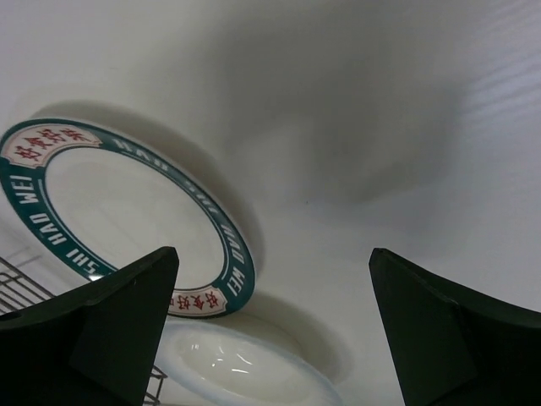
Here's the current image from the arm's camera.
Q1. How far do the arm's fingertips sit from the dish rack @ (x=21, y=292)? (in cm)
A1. roughly 37.4 centimeters

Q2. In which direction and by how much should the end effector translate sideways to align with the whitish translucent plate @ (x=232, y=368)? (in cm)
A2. About 4.2 centimeters left.

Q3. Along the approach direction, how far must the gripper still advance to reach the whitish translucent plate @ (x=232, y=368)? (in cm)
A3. About 1.6 centimeters.

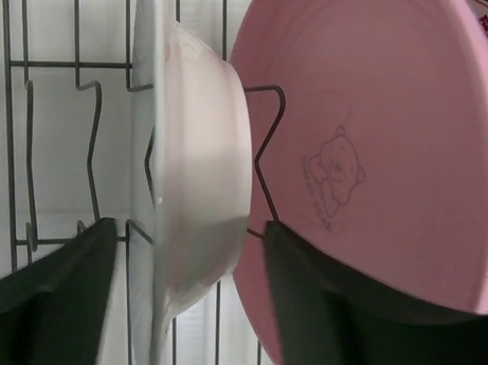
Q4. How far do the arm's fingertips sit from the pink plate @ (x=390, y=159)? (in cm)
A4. roughly 7.9 centimeters

